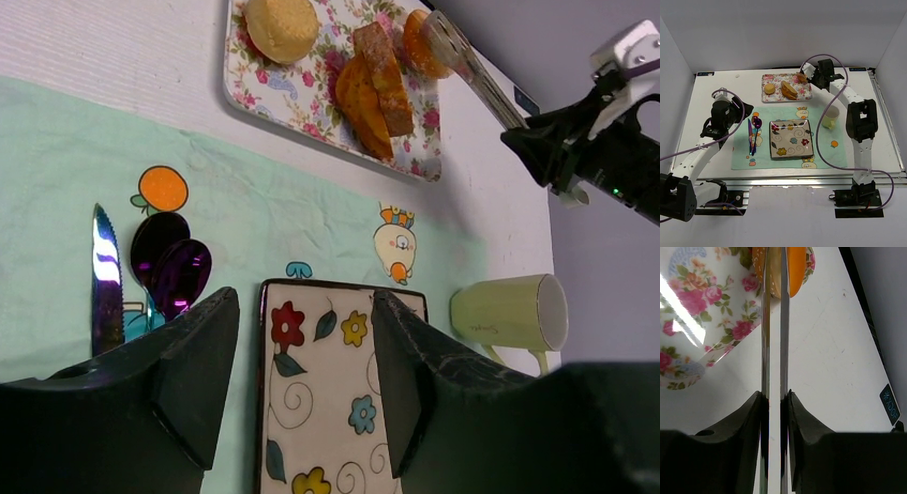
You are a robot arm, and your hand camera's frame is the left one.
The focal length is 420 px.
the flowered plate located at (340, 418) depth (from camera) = 37.1 centimeters
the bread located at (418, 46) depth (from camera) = 50.0 centimeters
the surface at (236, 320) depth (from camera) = 14.3 centimeters
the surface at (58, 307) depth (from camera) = 24.6 centimeters
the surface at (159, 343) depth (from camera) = 9.1 centimeters
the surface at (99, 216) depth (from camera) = 26.8 centimeters
